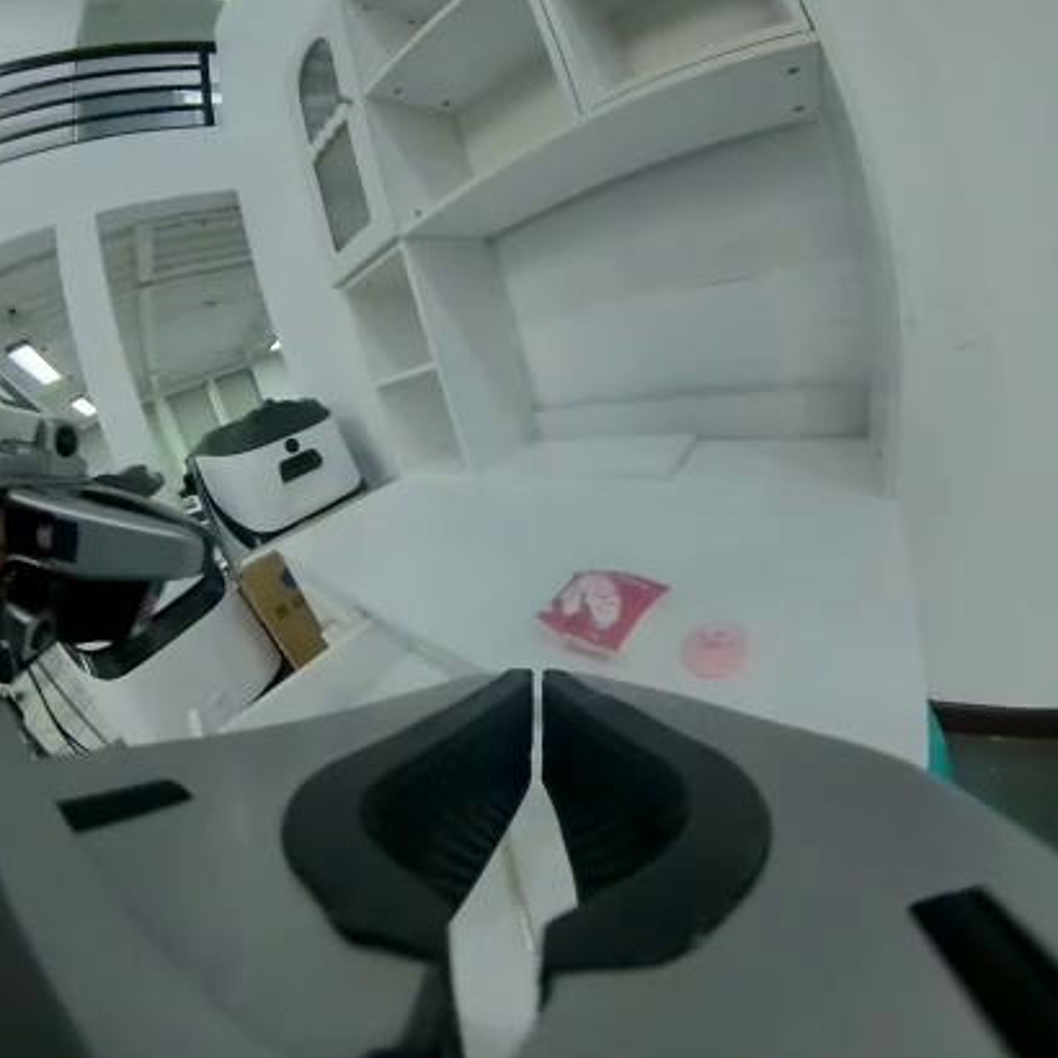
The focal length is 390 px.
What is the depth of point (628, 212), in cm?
62.2
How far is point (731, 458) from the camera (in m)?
0.592
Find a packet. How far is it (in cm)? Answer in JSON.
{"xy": [599, 610], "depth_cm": 30.4}
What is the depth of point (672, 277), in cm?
63.1
